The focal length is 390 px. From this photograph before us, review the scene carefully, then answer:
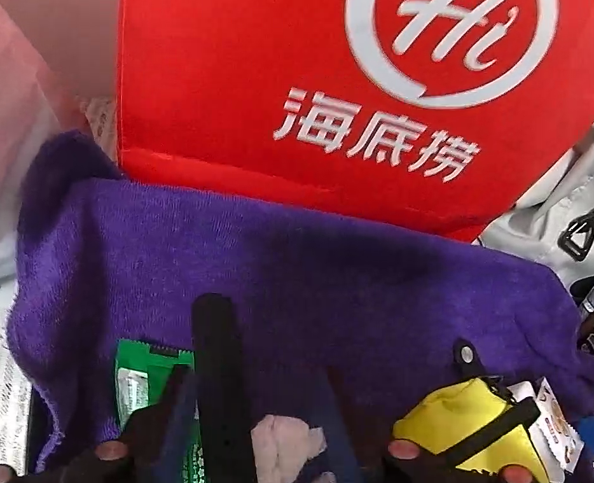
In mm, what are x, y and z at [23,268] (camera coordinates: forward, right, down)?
(136, -115, 9)

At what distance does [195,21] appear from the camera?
114mm

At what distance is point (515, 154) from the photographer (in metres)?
0.18

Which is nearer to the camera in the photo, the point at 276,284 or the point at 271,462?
the point at 271,462

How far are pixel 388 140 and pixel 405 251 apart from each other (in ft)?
0.25

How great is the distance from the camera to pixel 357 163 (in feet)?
0.58

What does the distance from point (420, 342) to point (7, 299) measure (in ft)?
0.75

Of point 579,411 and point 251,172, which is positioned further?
point 579,411

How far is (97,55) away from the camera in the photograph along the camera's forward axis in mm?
204

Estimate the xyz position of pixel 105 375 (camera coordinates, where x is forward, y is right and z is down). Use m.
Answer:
(0.144, -0.080, 0.056)

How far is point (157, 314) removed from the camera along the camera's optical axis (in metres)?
0.17

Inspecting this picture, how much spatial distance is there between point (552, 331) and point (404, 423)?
15.5 cm

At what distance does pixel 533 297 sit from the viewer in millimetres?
255

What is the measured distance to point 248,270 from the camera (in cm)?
19.3

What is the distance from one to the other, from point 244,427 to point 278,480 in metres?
0.03

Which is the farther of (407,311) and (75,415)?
(407,311)

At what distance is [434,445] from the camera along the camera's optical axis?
160 mm

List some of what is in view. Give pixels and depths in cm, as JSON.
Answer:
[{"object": "yellow pouch", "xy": [467, 420], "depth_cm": 16.6}, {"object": "crumpled tissue", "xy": [289, 471], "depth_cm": 14.2}, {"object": "red paper bag", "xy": [327, 26], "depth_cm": 11.9}, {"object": "purple towel", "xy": [327, 293], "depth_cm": 21.0}, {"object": "black strap", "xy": [225, 440], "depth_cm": 14.0}]
